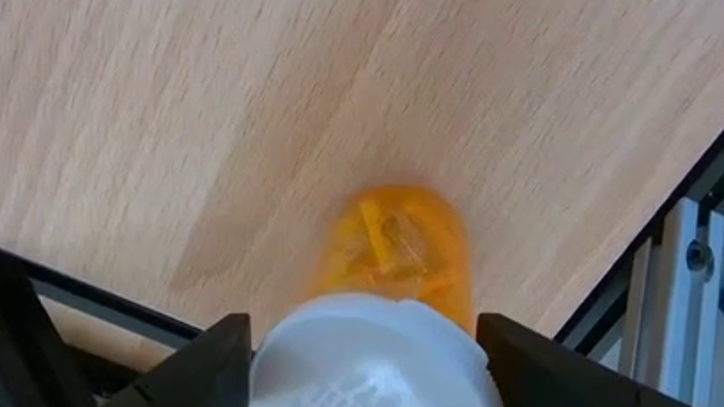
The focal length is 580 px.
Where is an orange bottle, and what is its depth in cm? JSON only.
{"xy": [397, 253], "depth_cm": 13.1}
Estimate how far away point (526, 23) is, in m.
0.136
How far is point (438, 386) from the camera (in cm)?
8.7
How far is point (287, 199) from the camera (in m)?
0.158
